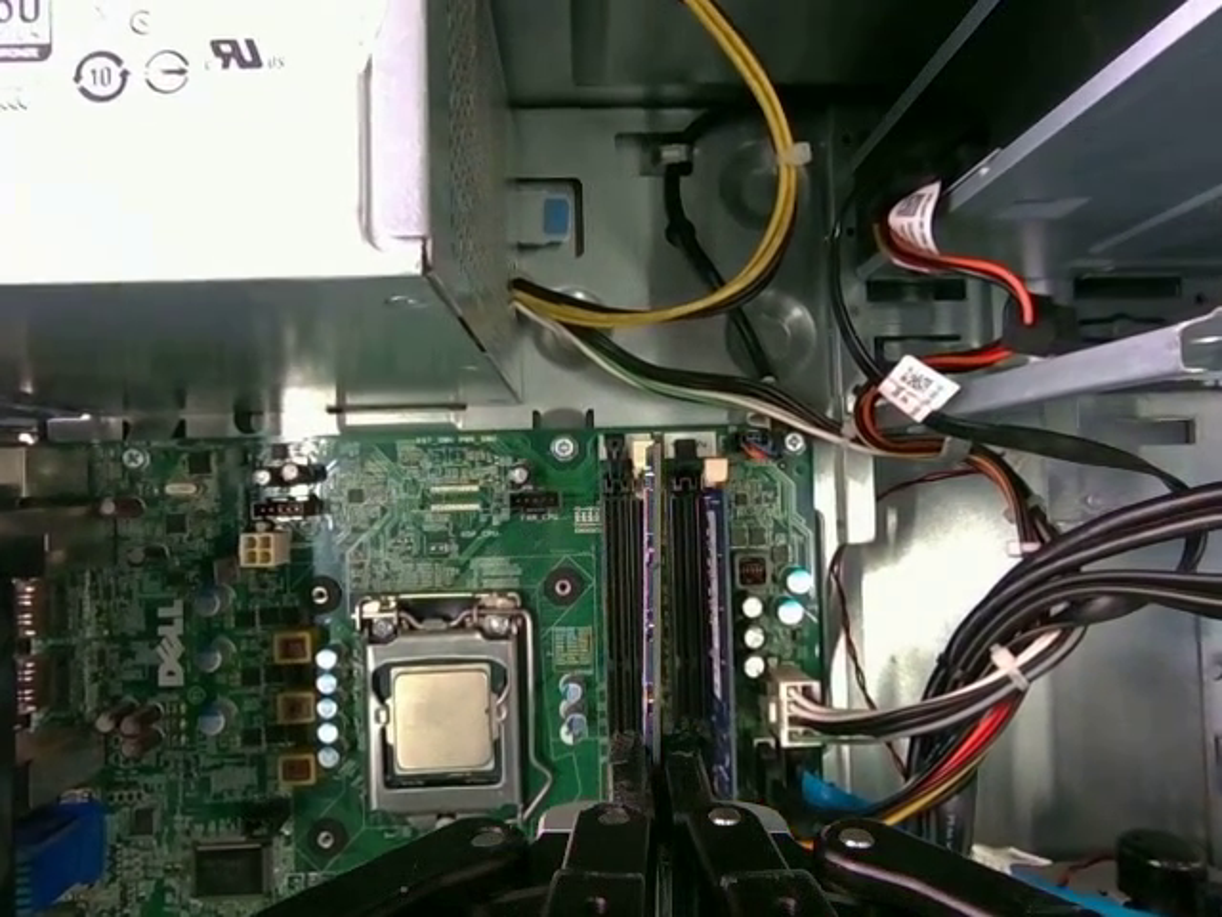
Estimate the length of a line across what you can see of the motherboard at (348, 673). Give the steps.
Physical span ≈ 23.6 cm
Endpoints: (59, 681), (820, 661)
Span in pixels = √((820 - 59)² + (681 - 661)²) = 761 px
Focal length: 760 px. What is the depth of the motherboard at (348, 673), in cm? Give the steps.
Distance = focal length × physical span / span in pixels = 760 × 23.6 / 761 = 23.6 cm
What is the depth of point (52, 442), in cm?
23.2
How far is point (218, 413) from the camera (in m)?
0.241
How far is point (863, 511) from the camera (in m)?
0.246
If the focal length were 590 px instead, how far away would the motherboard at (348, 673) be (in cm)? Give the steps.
Distance = focal length × physical span / span in pixels = 590 × 23.6 / 761 = 18.3 cm
